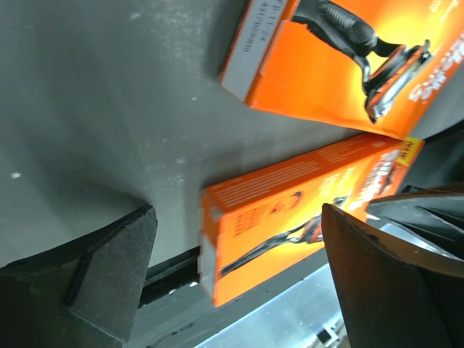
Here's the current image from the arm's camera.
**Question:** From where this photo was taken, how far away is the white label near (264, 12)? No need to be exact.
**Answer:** approximately 0.10m

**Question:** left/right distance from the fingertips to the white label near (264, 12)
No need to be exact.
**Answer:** 0.01m right

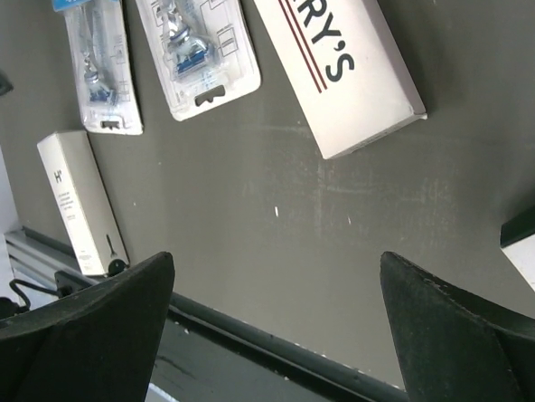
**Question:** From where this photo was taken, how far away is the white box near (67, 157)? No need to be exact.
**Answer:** approximately 0.39m

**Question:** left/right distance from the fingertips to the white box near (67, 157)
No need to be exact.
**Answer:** 0.24m left

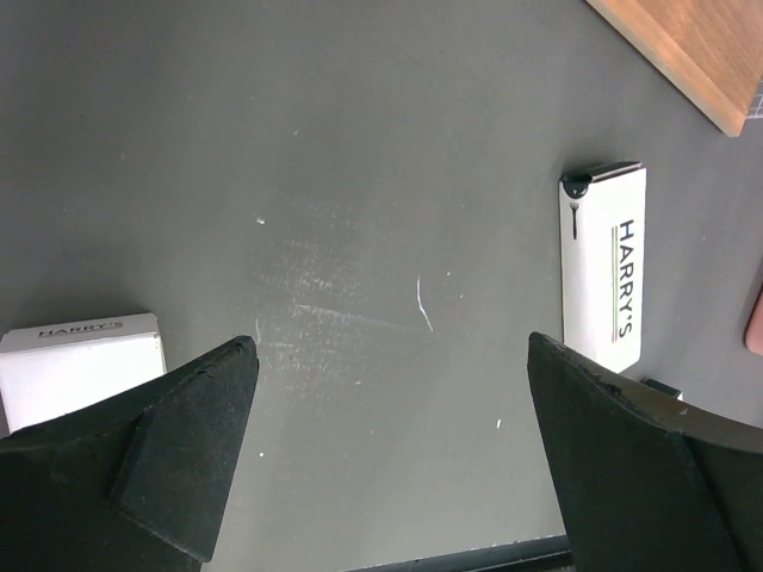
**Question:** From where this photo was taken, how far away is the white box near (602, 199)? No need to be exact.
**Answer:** approximately 0.32m

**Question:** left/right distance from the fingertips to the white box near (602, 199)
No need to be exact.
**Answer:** 0.15m right

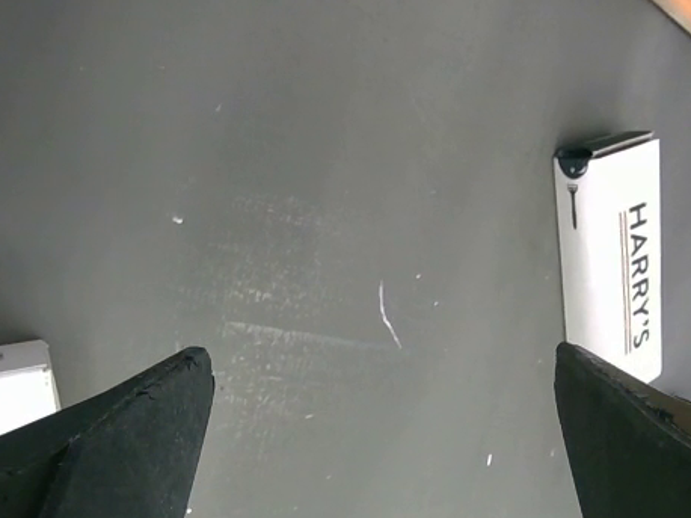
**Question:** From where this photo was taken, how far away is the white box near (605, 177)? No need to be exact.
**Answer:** approximately 0.33m

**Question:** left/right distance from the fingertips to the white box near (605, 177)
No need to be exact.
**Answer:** 0.13m right

